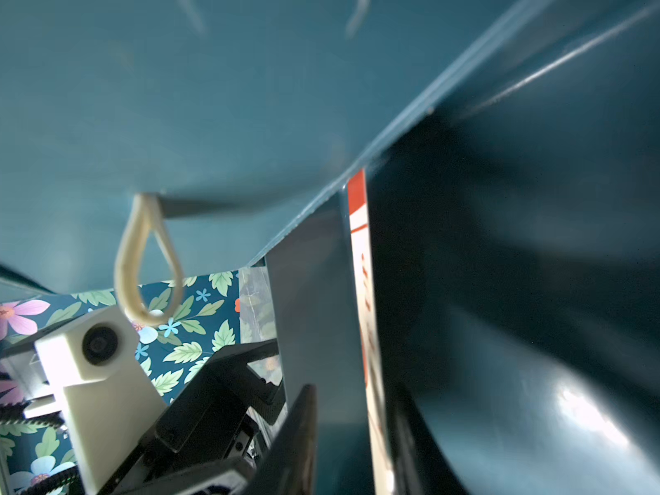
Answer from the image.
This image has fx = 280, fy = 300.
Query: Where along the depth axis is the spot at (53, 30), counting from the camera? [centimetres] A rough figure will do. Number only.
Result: 3
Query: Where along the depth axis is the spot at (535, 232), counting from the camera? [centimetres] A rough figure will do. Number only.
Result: 9
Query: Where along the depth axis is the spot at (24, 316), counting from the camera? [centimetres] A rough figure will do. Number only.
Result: 50
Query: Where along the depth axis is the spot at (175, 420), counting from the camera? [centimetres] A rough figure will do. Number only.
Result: 18
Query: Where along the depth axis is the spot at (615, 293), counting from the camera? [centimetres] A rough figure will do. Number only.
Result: 8
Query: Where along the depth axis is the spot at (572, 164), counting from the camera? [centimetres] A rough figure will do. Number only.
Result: 7
